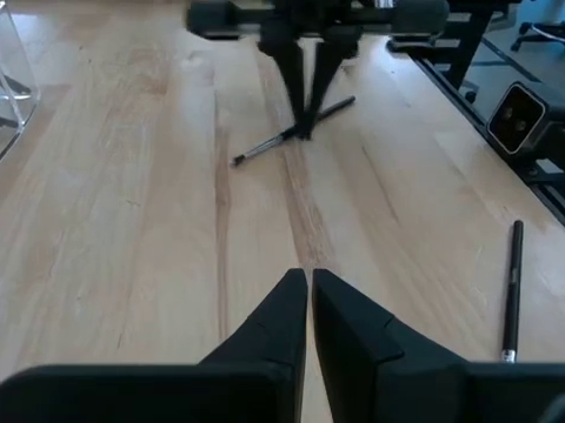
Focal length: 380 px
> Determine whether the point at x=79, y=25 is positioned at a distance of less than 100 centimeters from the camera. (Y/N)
Y.
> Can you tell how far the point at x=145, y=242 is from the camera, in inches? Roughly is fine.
9 inches.
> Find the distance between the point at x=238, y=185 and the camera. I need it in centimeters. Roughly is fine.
28 centimeters.
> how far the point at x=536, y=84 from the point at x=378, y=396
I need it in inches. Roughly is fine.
13 inches.
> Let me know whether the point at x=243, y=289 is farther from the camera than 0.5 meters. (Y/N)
N.
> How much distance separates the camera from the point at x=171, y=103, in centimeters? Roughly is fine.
36 centimeters.
